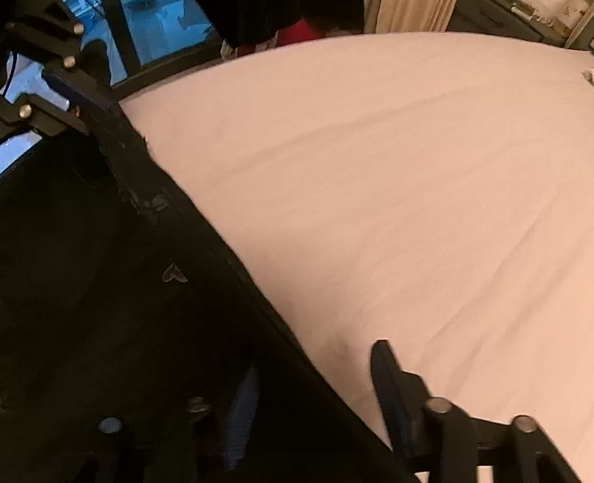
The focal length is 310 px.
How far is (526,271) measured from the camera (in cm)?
17.4

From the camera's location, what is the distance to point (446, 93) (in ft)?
0.800

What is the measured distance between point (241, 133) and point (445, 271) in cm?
16.7

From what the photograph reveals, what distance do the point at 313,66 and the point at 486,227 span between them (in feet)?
0.660

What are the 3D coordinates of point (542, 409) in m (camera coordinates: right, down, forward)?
(0.169, 0.113, 0.135)

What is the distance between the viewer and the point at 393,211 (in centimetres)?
18.7

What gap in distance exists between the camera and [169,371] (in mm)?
137

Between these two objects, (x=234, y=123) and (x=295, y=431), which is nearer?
(x=295, y=431)

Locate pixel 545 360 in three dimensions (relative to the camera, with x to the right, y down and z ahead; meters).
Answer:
(0.174, 0.079, 0.148)

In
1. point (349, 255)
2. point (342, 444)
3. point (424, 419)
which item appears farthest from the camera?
point (349, 255)

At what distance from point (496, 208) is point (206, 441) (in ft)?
0.755

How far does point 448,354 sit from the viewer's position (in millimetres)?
152

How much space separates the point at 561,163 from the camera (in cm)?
22.4

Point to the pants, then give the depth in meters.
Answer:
(83,301), 0.146 meters

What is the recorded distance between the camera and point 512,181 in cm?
20.6

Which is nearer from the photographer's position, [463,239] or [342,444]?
[342,444]

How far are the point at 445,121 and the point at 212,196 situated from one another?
0.647ft

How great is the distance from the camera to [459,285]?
0.168 meters
